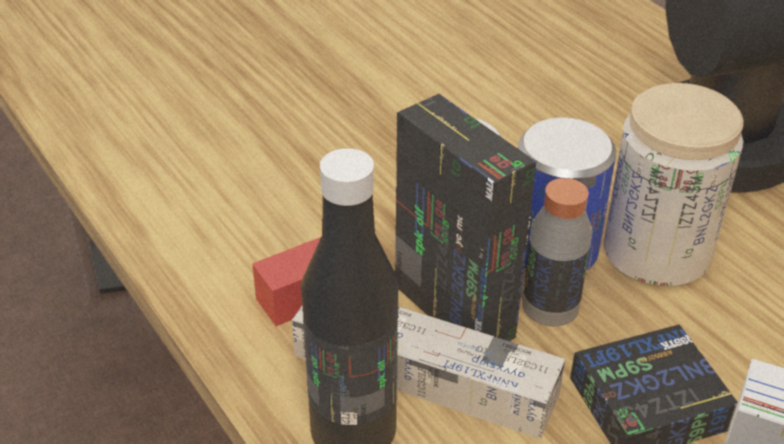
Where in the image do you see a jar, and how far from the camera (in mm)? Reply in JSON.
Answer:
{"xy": [672, 183], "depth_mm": 807}

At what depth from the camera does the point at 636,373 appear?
2.532 feet

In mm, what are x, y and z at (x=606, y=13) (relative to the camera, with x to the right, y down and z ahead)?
(232, -226, 1201)

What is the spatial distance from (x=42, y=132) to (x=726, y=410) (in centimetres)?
65.2

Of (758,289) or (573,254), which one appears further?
(758,289)

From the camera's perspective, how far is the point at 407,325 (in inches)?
31.17

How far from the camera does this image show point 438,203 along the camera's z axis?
2.532ft

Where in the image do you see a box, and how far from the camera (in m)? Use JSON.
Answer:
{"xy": [460, 217], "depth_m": 0.756}

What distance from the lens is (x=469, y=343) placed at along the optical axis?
77.9 centimetres

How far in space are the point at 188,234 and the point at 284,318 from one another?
0.134m

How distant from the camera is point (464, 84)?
1.095 m

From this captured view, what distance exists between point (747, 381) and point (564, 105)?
0.525m

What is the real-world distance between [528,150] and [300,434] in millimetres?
268

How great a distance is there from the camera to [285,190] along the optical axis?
3.176 feet

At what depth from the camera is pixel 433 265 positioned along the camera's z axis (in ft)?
2.671

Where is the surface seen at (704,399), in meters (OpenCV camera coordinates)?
(0.212, 0.121, 0.755)

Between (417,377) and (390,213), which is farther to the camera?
(390,213)

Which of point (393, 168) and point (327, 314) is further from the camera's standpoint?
point (393, 168)

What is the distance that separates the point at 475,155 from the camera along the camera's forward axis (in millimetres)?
729
